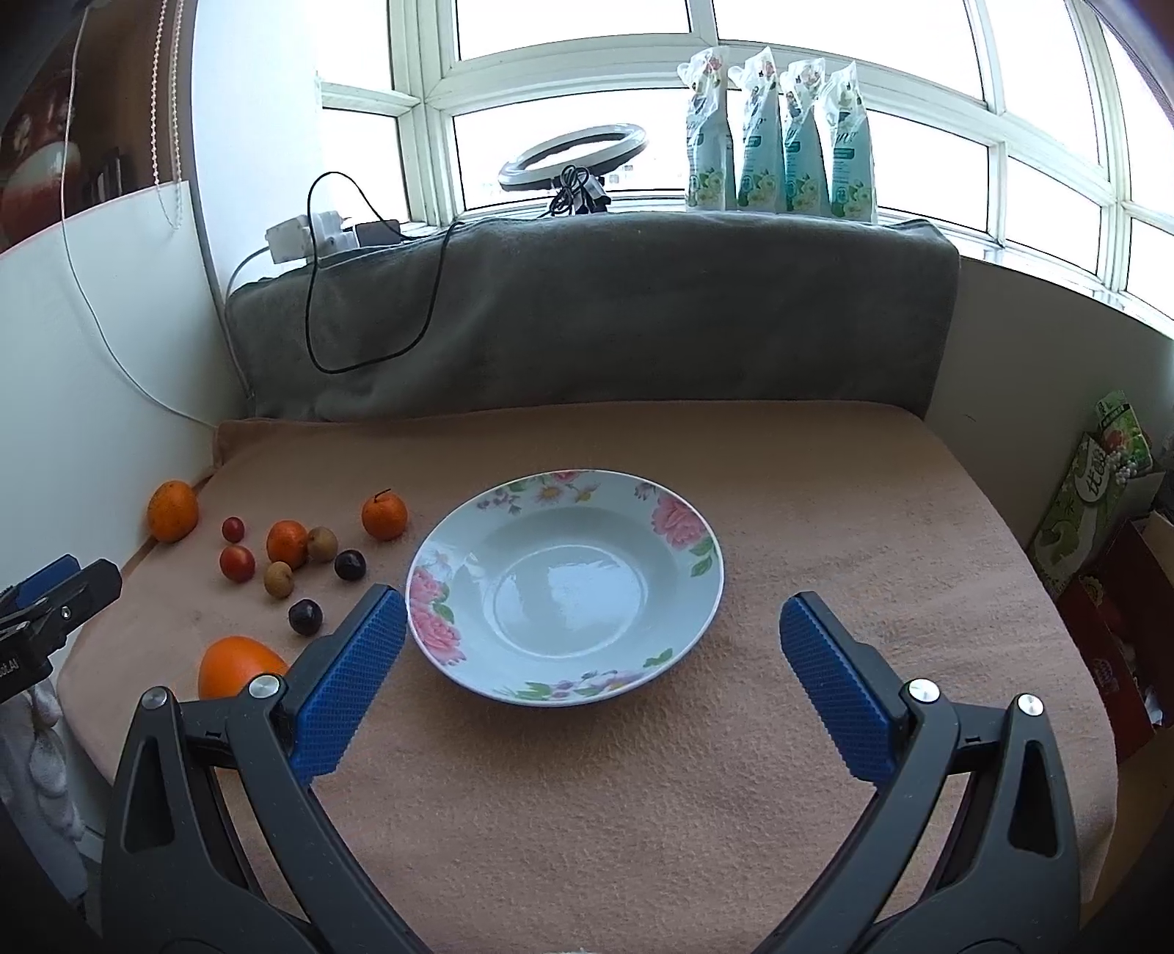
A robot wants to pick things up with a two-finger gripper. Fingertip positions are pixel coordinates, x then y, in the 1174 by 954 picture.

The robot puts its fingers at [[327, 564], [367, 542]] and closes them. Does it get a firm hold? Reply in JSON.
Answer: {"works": false, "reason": "slips"}

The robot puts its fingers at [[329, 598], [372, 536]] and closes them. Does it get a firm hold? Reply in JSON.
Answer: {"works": false, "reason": "blocked"}

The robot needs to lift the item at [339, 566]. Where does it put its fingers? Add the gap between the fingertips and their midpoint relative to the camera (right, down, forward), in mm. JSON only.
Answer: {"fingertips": [[329, 566], [375, 566]], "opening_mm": 42, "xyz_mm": [-172, 74, 290]}

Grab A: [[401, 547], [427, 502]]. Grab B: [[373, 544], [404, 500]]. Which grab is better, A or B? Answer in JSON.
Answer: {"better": "B", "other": "misses"}

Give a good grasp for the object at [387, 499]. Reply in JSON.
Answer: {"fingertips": [[343, 542], [427, 499]]}

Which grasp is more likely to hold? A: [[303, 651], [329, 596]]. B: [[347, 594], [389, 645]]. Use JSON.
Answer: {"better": "A", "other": "misses"}

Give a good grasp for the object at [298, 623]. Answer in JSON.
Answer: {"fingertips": [[285, 642], [333, 601]]}

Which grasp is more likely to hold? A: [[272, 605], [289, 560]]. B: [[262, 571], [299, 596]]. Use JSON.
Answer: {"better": "B", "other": "blocked"}

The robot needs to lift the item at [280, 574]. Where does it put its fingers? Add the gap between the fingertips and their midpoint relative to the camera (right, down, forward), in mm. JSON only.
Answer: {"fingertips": [[255, 584], [307, 578]], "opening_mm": 55, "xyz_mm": [-235, 89, 277]}

